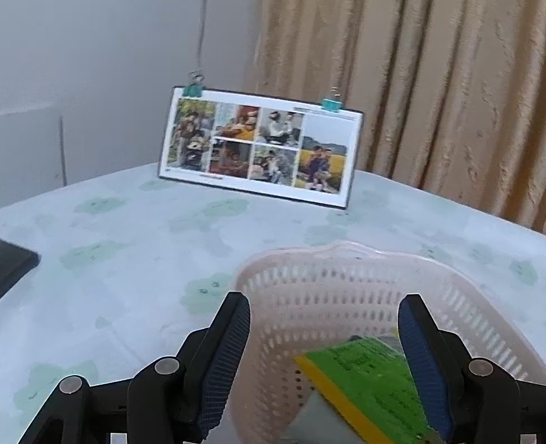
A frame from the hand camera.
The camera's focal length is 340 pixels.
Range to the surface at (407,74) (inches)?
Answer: 32.6 in
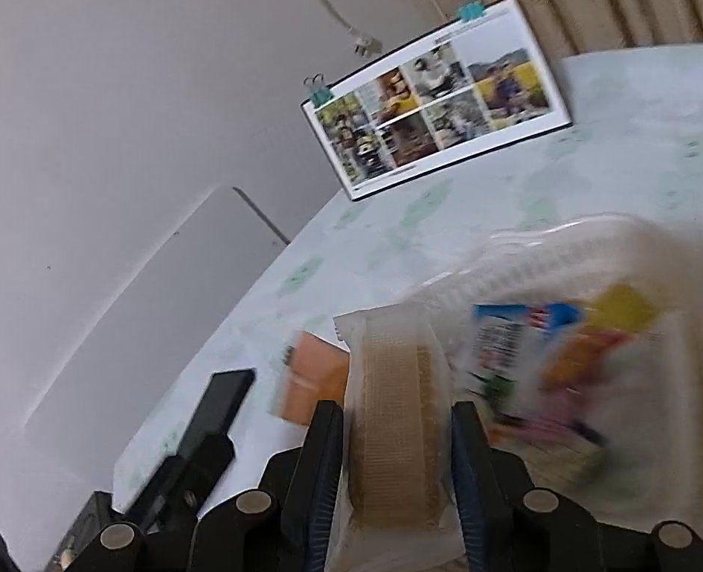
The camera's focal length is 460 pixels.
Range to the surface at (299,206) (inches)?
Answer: 41.8 in
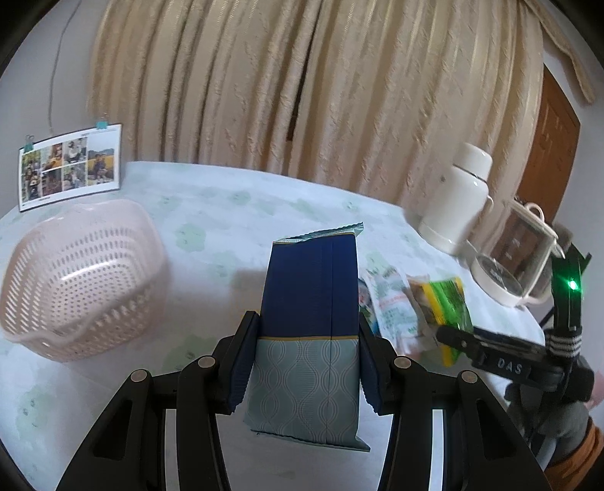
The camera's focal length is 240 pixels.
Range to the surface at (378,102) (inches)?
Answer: 30.4 in
